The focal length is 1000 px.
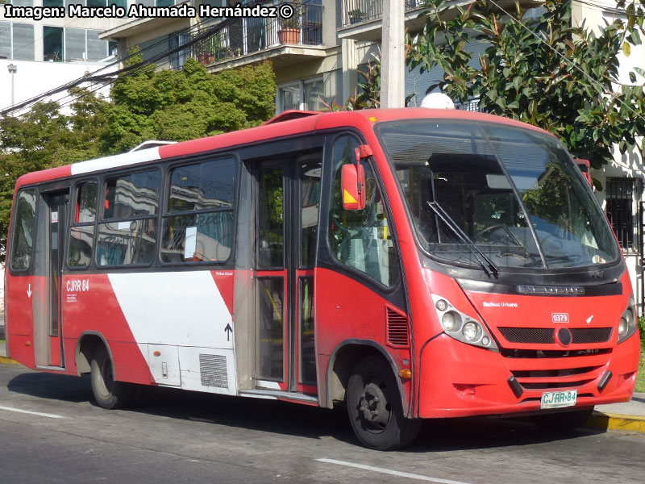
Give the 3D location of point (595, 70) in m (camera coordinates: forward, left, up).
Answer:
(15.82, -4.32, 2.71)

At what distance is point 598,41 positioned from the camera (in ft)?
51.9

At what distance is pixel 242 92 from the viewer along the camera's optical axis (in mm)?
22359

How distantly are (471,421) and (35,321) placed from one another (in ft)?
21.6

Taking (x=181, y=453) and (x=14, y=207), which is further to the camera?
(x=14, y=207)

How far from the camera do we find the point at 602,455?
8.28 meters

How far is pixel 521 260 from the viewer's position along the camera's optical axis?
8.26m

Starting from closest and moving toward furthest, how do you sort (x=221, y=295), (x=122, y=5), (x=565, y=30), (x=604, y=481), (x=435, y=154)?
(x=604, y=481) → (x=435, y=154) → (x=221, y=295) → (x=565, y=30) → (x=122, y=5)

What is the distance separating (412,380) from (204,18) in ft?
77.7

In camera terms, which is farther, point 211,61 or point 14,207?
point 211,61

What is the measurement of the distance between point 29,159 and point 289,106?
7253mm

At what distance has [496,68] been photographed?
16.7m

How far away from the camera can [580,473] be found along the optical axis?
7395mm

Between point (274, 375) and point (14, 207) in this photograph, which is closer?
point (274, 375)

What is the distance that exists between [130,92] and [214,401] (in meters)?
11.0

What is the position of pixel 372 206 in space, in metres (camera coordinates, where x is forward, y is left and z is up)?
(8.52, -0.42, 0.31)

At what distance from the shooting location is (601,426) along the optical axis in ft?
31.9

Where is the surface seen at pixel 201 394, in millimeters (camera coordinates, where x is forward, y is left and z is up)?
(14172, 1722, -2157)

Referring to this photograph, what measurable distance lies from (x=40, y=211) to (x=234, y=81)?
30.1 feet

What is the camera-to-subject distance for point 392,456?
8.20 metres

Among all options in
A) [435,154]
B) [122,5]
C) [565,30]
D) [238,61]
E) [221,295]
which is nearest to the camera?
[435,154]

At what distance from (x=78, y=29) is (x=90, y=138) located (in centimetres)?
3205

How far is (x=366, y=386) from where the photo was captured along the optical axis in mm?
8523
